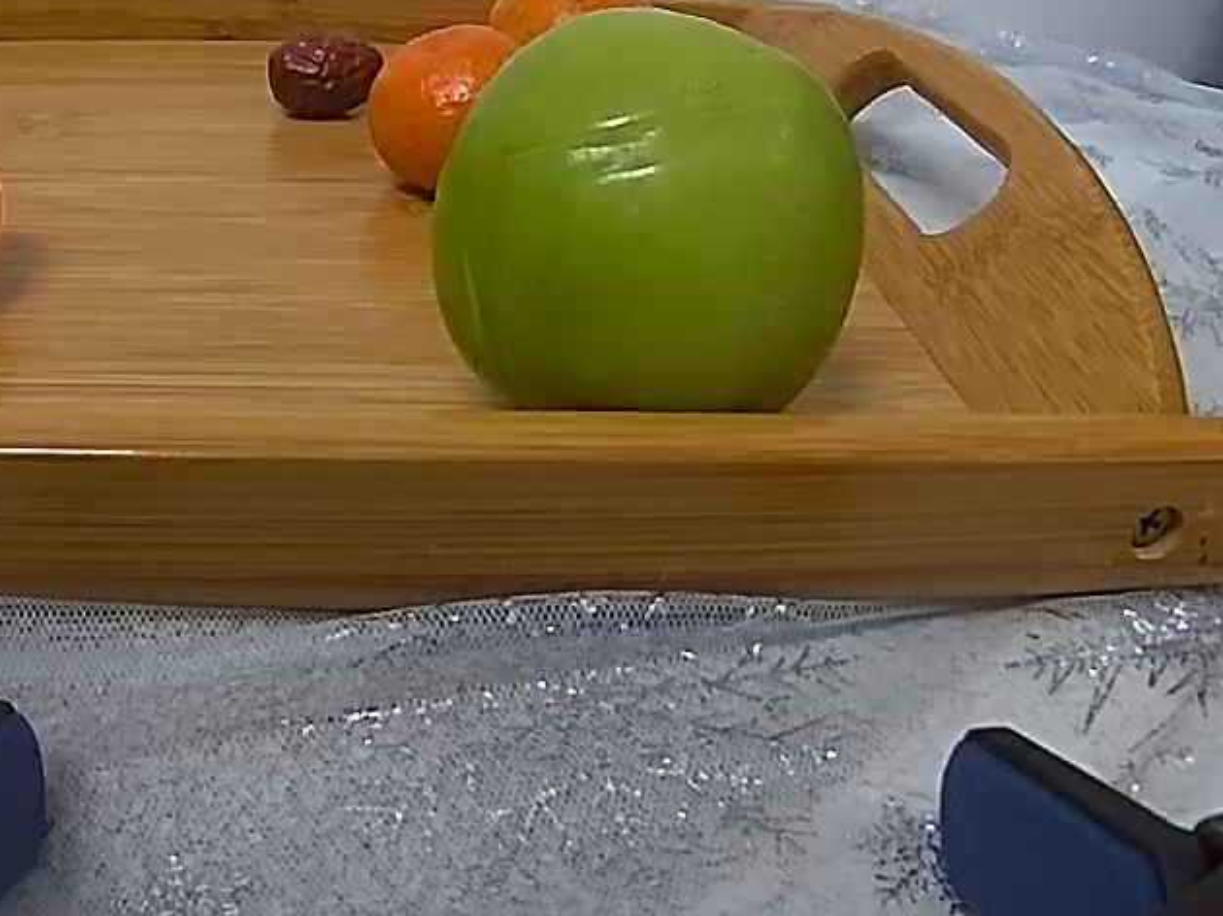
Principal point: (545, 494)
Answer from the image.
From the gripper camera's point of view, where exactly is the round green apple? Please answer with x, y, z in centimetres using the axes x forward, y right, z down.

(17.4, 1.8, -2.3)

